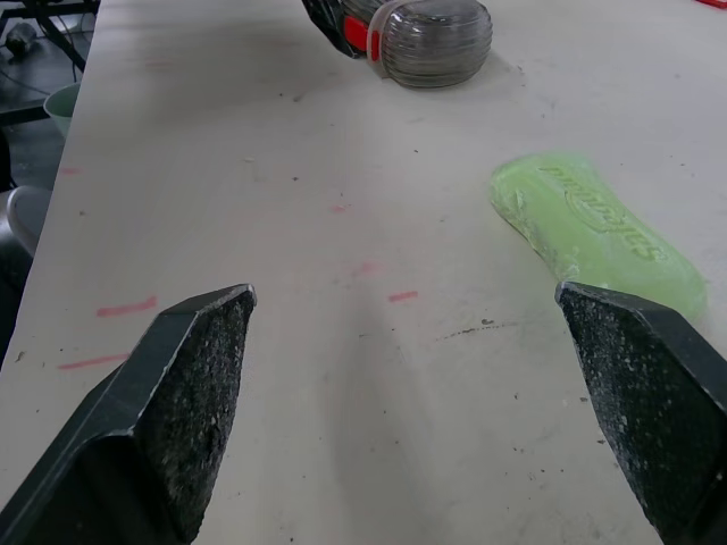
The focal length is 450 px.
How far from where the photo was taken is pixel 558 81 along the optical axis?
0.297 m

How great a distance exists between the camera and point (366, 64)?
301mm

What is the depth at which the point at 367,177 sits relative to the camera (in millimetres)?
214

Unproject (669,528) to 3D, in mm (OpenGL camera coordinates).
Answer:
(47, -39, -67)

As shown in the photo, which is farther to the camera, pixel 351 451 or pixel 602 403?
pixel 351 451

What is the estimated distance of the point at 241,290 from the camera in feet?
0.317

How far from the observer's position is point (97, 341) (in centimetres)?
15.2

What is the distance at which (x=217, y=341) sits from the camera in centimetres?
8.1

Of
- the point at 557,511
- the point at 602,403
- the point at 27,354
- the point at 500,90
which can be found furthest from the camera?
the point at 500,90

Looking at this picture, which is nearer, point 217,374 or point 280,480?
point 217,374

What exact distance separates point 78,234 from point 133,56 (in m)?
0.179

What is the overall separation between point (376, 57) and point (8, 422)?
0.251 meters

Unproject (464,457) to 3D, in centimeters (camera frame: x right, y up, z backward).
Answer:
(2.9, -5.4, -12.8)

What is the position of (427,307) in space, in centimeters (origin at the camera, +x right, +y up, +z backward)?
(2.3, -1.3, -16.3)

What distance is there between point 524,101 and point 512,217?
0.128 m

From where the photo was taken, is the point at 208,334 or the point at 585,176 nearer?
the point at 208,334

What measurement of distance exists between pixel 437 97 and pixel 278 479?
234 millimetres

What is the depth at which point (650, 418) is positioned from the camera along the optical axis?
71mm

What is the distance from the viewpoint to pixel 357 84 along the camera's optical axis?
28.0 cm

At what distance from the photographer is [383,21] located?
0.827 feet

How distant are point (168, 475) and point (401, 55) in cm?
25.2

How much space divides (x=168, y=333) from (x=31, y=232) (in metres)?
0.331

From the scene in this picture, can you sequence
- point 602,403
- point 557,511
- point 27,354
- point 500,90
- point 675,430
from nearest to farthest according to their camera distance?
point 675,430, point 602,403, point 557,511, point 27,354, point 500,90
